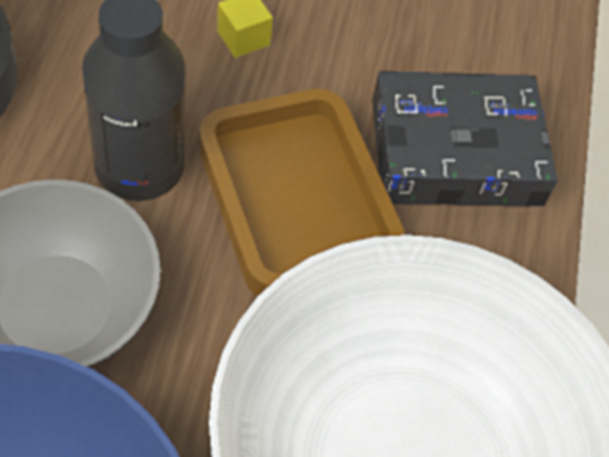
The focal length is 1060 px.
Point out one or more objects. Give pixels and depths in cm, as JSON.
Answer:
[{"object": "cube", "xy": [244, 24], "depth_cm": 62.0}, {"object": "bottle", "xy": [135, 99], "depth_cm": 50.4}]

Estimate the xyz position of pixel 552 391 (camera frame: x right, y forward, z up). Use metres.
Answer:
(0.118, 0.511, -0.078)

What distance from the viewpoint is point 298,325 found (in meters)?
0.51

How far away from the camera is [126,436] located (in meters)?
0.46

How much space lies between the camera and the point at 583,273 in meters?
1.38

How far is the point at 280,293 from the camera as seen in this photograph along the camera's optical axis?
0.49 metres

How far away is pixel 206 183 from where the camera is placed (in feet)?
1.92

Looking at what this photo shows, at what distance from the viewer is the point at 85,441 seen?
46.9 centimetres

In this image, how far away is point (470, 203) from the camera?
1.944 feet

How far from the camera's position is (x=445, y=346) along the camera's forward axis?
20.95 inches
